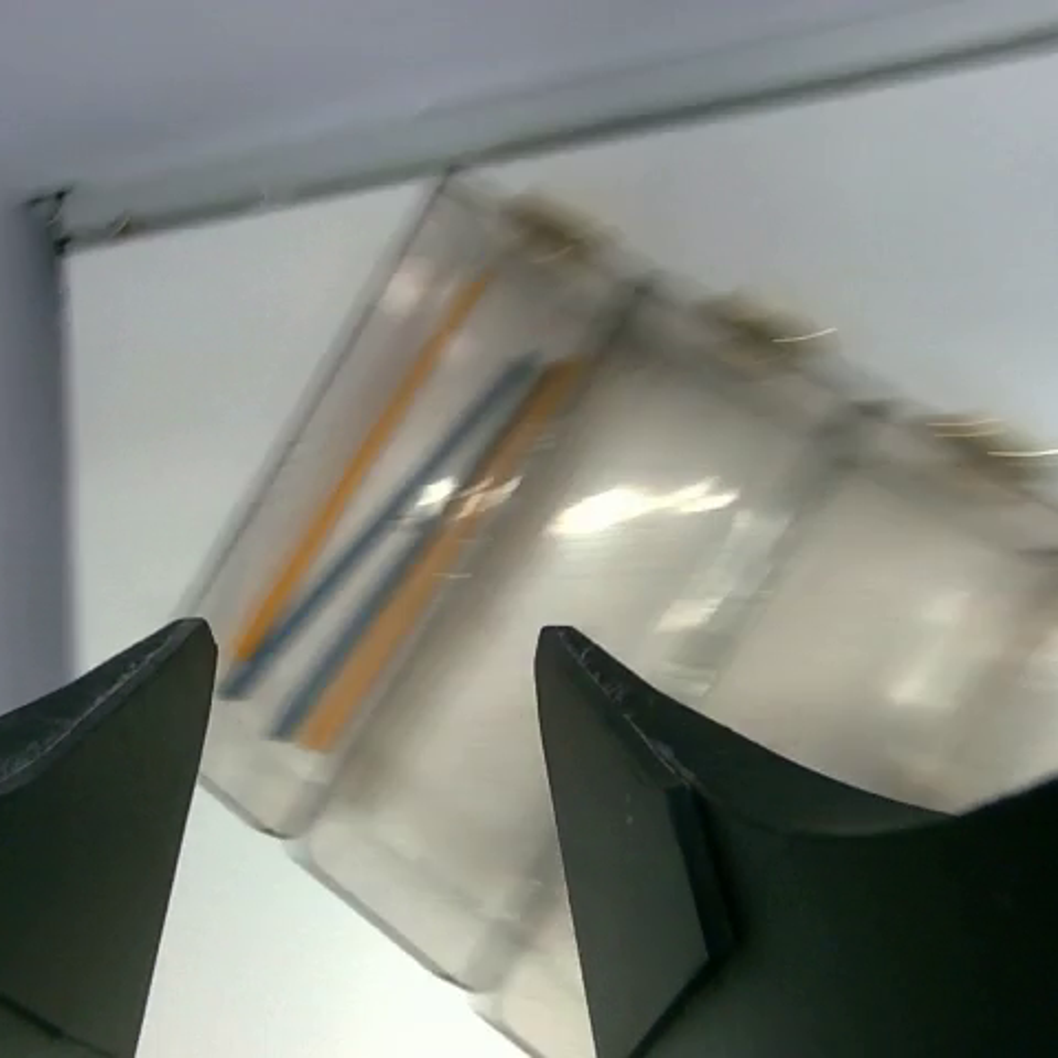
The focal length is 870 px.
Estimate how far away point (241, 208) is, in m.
0.392
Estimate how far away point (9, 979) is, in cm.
7.6
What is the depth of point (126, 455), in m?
0.398
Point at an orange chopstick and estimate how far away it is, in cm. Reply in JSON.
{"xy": [342, 695], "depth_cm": 35.7}
